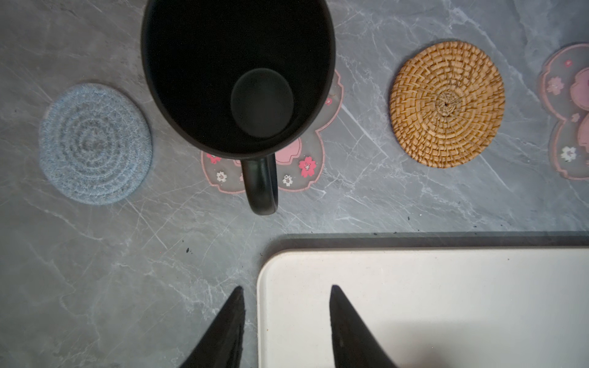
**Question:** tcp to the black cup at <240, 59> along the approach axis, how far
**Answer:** Estimated 0.128 m.

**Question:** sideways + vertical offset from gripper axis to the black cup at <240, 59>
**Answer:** It's 0.035 m left and 0.095 m up in the gripper's frame.

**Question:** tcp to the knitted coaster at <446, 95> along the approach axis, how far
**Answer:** Estimated 0.141 m.

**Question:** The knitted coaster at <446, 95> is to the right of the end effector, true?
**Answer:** Yep

